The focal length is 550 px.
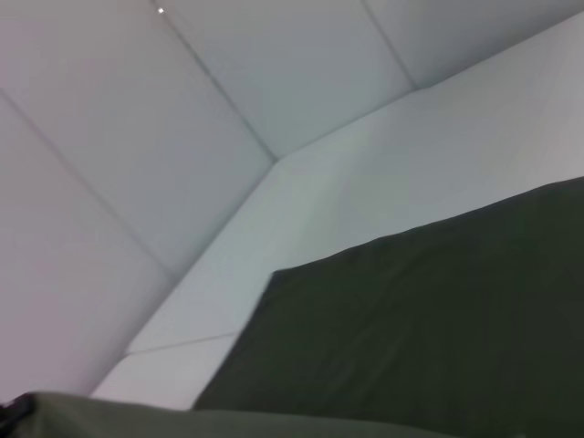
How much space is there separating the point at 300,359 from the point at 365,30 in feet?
2.243

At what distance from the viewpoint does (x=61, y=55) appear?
1.034m

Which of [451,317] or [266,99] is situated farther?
[266,99]

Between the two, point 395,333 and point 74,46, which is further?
point 74,46

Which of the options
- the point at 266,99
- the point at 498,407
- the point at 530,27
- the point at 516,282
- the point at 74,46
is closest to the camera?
the point at 498,407

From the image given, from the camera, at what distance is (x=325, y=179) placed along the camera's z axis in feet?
3.313

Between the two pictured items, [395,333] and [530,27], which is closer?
[395,333]

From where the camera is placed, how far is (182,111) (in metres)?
1.187

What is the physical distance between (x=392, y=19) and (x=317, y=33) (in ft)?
0.510

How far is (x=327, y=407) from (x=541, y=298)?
201 millimetres

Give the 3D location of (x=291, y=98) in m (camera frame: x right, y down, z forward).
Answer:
(-0.013, -0.266, 1.203)

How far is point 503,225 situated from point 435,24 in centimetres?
55.7

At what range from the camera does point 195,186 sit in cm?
117.5

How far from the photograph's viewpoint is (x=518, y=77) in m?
0.803

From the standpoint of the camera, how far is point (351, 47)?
1.065 meters

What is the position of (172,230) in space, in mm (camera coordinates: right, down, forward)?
(-253, 20, 1117)

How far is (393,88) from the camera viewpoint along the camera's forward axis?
108.4 cm

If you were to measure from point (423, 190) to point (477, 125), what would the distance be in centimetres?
13.5

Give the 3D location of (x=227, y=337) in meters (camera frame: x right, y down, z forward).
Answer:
(-0.094, 0.157, 0.743)

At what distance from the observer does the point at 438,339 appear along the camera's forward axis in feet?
1.520

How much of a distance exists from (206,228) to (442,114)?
54.4 centimetres

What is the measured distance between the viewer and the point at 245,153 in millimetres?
1284

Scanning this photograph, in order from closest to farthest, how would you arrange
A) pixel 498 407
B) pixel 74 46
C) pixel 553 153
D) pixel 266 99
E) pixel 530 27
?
pixel 498 407 < pixel 553 153 < pixel 530 27 < pixel 74 46 < pixel 266 99
